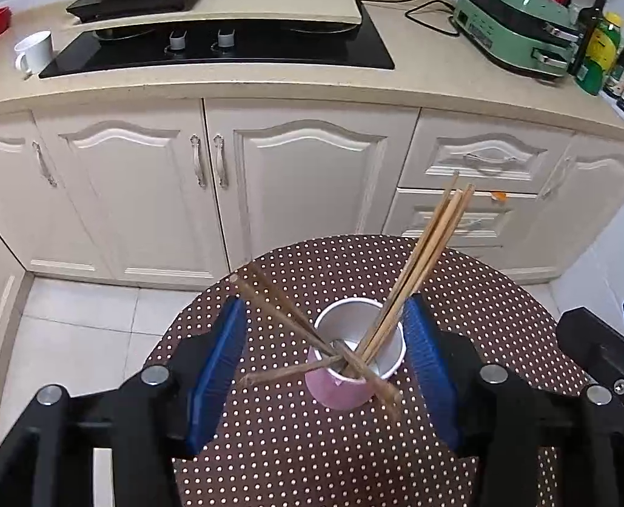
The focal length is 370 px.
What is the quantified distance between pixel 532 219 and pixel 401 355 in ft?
2.75

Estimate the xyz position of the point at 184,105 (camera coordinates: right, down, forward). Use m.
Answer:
(-0.231, -0.259, 0.603)

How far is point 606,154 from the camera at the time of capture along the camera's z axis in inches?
28.01

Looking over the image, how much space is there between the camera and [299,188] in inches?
31.14

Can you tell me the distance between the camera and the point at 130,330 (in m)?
1.09

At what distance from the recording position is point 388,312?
311mm

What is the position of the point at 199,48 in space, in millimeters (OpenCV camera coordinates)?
(-218, -382, 612)

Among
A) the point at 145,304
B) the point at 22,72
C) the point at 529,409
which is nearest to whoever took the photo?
the point at 529,409

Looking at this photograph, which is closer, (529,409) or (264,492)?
(529,409)

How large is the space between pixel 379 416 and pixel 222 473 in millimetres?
170

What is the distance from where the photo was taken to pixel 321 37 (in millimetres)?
677

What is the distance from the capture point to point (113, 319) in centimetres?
110.2

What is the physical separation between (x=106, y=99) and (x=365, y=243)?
20.66 inches

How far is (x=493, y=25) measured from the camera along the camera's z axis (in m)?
0.65

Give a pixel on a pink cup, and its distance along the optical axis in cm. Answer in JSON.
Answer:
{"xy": [334, 392], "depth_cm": 31.5}

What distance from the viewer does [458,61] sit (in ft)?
2.25

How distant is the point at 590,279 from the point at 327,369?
4.048 ft

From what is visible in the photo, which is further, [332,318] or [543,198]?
[543,198]

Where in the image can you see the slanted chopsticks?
[286, 308]
